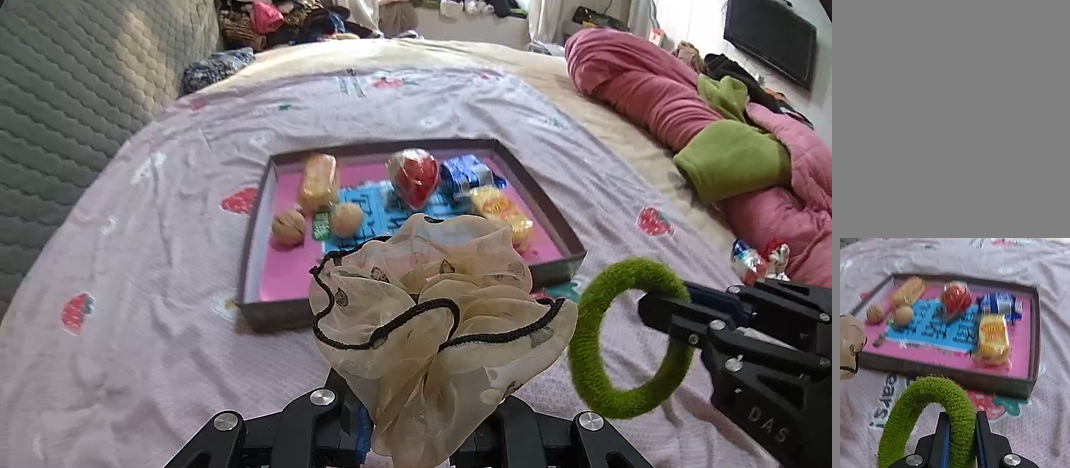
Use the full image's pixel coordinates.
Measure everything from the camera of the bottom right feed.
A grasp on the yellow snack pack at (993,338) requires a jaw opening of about 41 mm.
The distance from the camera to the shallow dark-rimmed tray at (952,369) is 245 mm.
